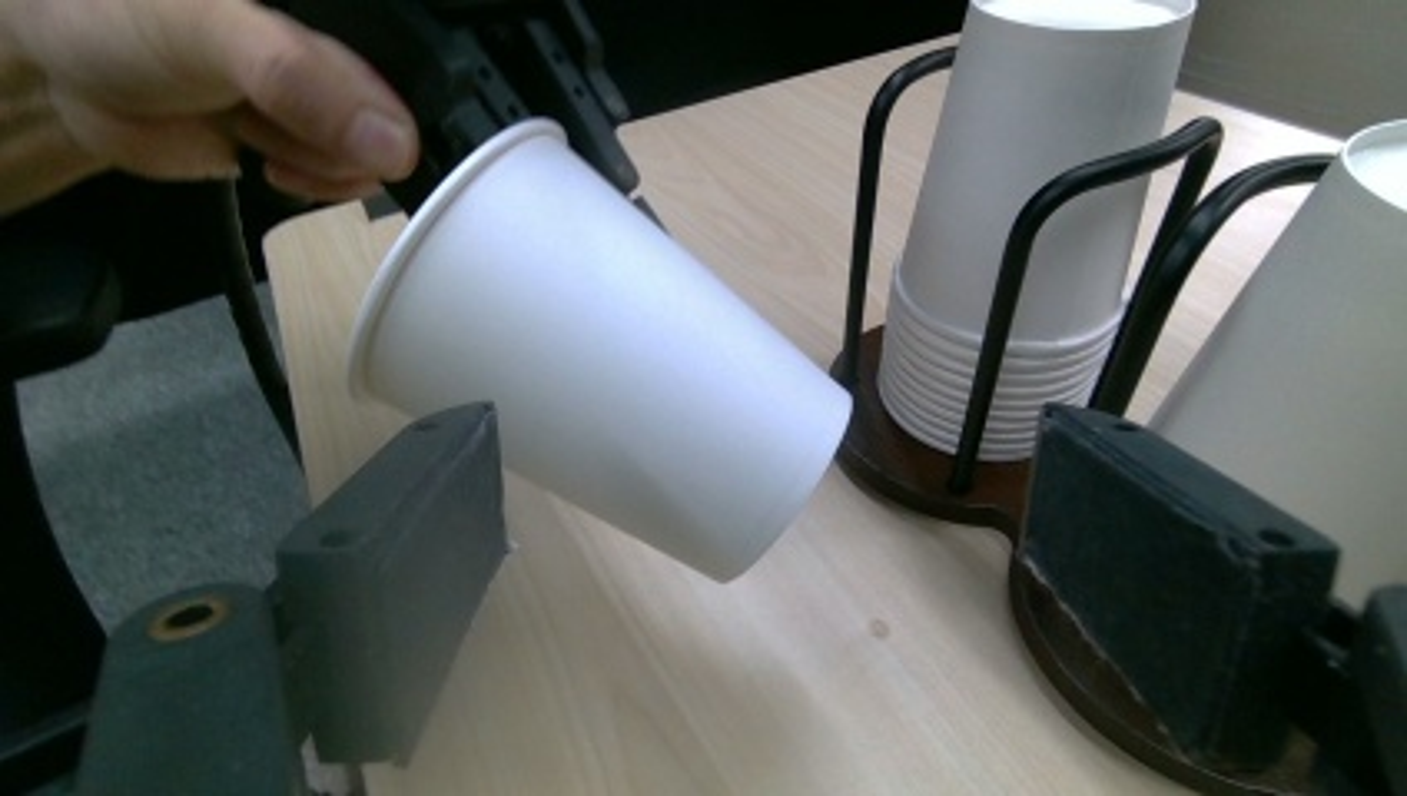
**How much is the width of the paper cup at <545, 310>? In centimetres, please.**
6.1 centimeters

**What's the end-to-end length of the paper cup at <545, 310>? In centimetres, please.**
9.7 centimeters

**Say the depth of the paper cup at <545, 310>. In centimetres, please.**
14.2 centimeters

